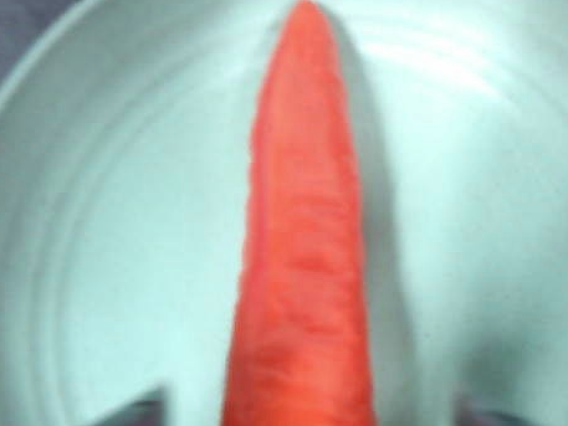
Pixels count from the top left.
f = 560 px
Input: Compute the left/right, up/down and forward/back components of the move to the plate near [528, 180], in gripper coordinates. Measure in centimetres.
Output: 5.6 centimetres to the right, 4.7 centimetres up and 2.9 centimetres forward.
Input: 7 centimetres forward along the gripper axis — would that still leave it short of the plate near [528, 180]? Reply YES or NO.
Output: NO.
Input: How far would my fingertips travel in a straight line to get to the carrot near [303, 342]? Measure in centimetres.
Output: 2.1 centimetres.
